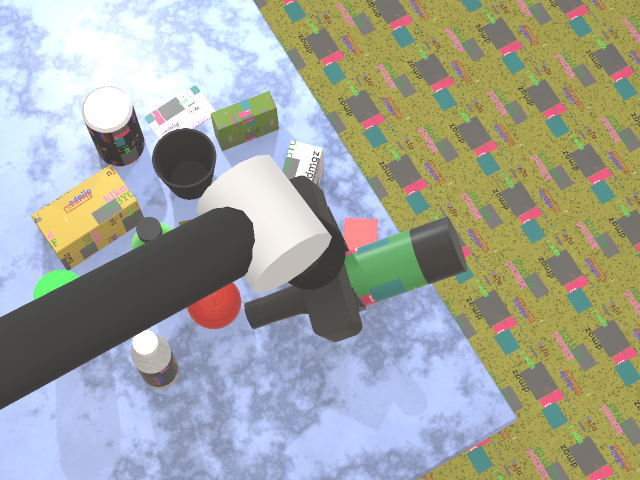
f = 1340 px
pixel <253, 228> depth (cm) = 107
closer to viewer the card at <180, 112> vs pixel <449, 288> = card at <180, 112>
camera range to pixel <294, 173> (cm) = 174
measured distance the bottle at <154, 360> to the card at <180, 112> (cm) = 40
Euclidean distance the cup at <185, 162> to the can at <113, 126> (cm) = 14
